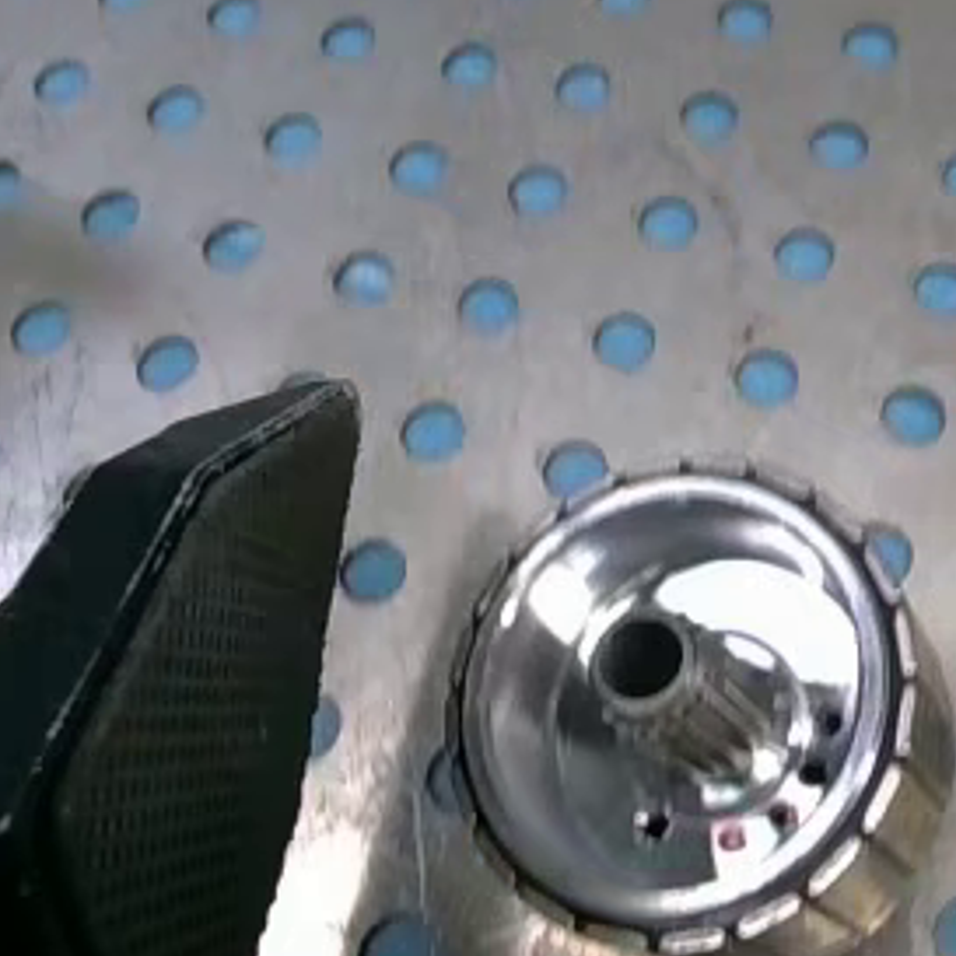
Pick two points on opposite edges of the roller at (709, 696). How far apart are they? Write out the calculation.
Actual span ≈ 3.5 cm
Endpoints: (649, 949), (761, 482)
Span in pixels = √((761 - 649)² + (949 - 482)²) = 480 px
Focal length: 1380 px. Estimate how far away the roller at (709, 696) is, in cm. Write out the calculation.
Depth = focal length · actual span / span in pixels = 1380 · 3.5 / 480 = 10.1 cm
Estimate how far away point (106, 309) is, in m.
0.150
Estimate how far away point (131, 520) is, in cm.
7.4
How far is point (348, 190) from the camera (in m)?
0.157
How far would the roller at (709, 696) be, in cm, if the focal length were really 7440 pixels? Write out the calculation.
Depth = focal length · actual span / span in pixels = 7440 · 3.5 / 480 = 54.2 cm
